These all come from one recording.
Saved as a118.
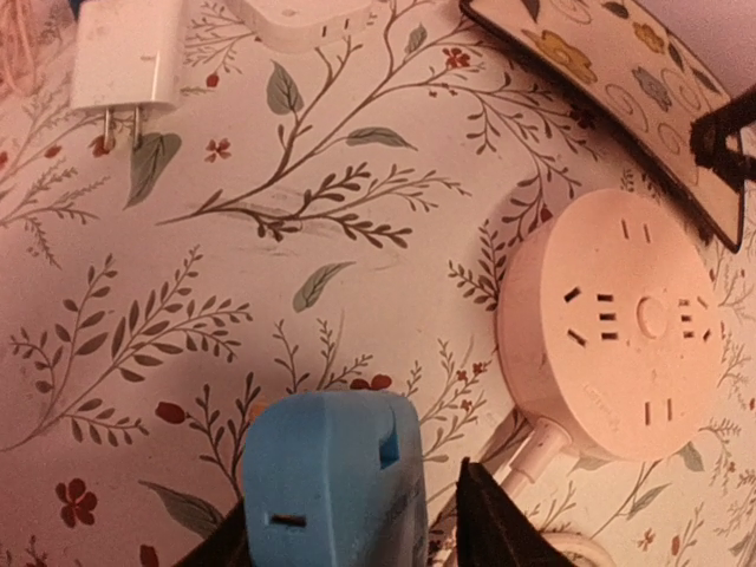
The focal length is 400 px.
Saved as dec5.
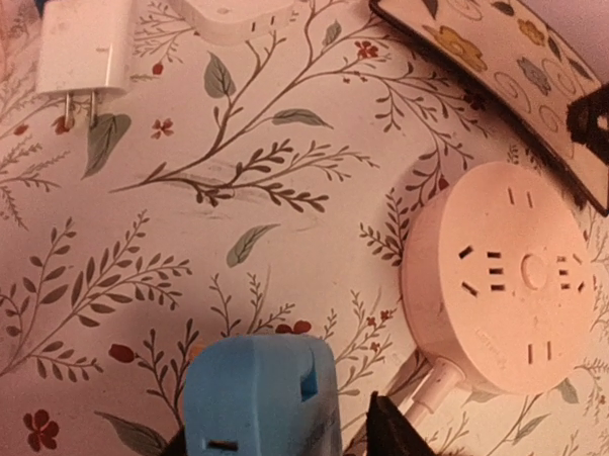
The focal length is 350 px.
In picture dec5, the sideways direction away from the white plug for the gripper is right.
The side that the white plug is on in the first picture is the left.
